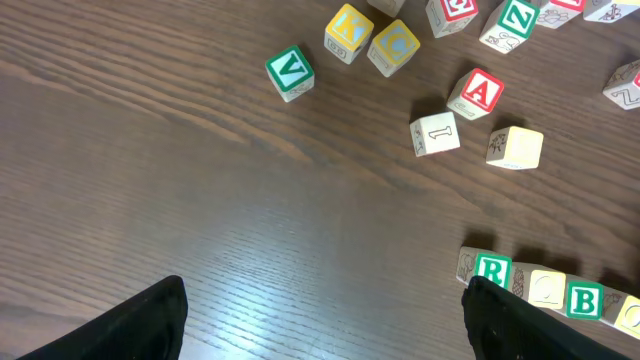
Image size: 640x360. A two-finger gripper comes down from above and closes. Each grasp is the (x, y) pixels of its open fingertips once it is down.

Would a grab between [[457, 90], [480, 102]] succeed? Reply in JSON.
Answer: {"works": false, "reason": "too_narrow"}

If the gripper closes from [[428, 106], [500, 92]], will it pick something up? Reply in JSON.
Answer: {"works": false, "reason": "blocked"}

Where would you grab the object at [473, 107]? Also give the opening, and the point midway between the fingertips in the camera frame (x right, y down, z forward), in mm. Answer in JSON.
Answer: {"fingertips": [[442, 83], [493, 112]], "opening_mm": 53, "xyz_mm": [131, -74, 290]}

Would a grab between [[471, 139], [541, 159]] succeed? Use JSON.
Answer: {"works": true}

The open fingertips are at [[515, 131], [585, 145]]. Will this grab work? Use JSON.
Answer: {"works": false, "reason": "finger_hits_object"}

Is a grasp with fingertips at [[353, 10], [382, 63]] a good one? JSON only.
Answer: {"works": false, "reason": "finger_hits_object"}

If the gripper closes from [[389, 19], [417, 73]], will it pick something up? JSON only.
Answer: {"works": true}

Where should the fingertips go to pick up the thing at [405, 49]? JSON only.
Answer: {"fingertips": [[384, 19], [389, 90]]}

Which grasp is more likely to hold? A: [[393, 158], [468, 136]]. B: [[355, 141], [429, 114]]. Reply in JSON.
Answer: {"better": "A", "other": "finger_hits_object"}

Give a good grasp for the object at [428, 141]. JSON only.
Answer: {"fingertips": [[388, 117], [469, 155]]}

